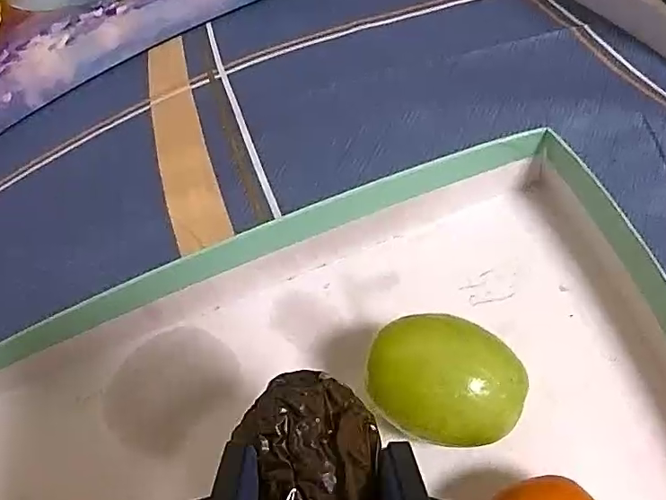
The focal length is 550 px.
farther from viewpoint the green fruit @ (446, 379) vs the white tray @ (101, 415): white tray
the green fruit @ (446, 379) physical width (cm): 4.8
